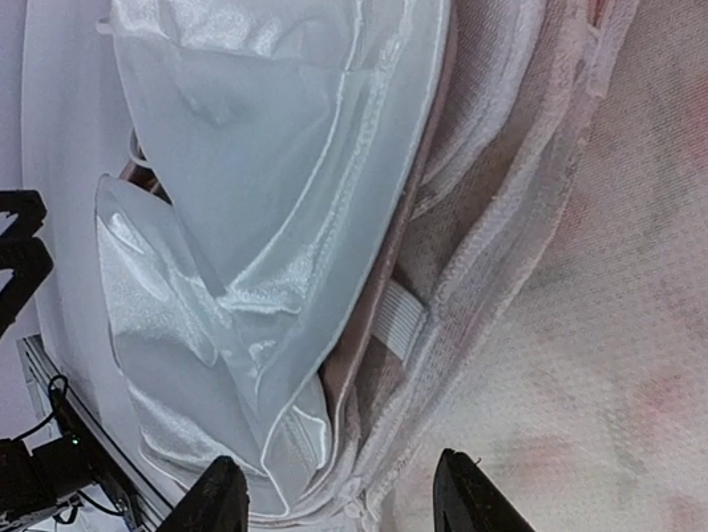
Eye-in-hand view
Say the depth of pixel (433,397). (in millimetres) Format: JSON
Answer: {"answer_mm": 137}
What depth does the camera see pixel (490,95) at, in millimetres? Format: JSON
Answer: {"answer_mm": 97}
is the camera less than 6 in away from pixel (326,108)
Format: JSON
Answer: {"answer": true}
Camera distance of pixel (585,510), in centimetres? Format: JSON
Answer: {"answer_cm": 13.0}
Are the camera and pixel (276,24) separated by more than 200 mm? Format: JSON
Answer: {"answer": false}
